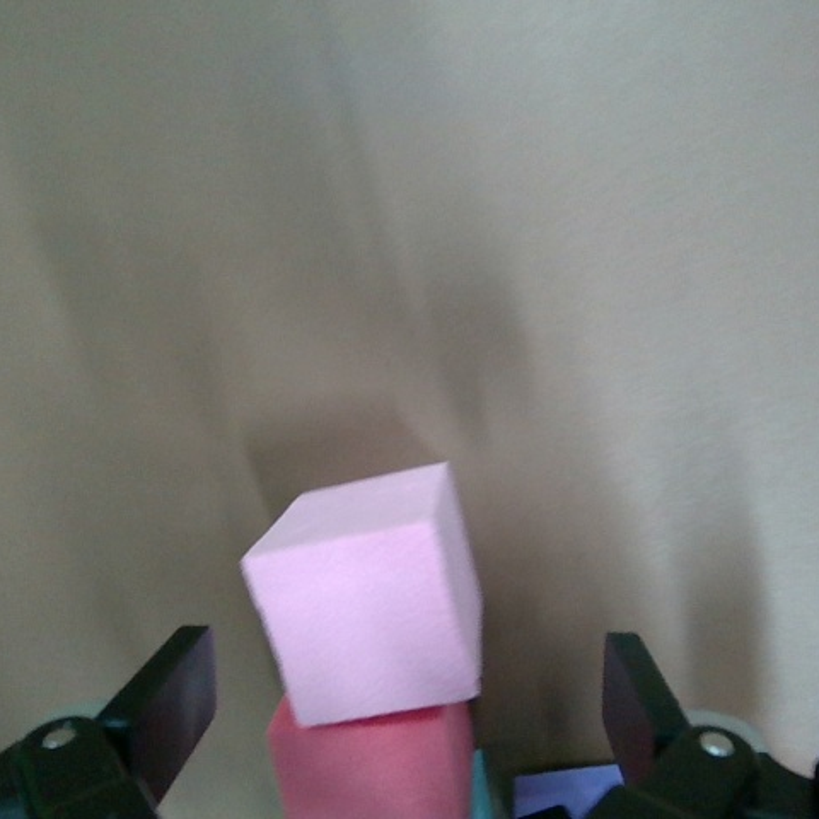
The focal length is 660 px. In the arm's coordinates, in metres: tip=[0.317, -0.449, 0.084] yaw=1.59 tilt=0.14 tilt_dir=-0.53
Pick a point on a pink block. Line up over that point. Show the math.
Pink block: at (365, 598)
Going straight down, the gripper lands at: (425, 605)
Error right in the image: about -0.018 m
Error up in the image: about 0.001 m
Image right, in the arm's axes = (cos(yaw), sin(yaw)) = (cos(1.59), sin(1.59)) = (-0.019, 1.000)
Image up, in the arm's axes = (-sin(yaw), cos(yaw)) = (-1.000, -0.019)
Move = error right * image right + error up * image up = -0.018 * (-0.019, 1.000) + 0.001 * (-1.000, -0.019) = (-0.001, -0.018) m
Goal = tip + move = (0.317, -0.449) + (-0.001, -0.018) = (0.316, -0.467) m
Distance to move = sqrt((-0.001)^2 + (-0.018)^2) = 0.018 m
Lined up to begin with (within 0.02 m)? 0.018 < 0.02, so yes
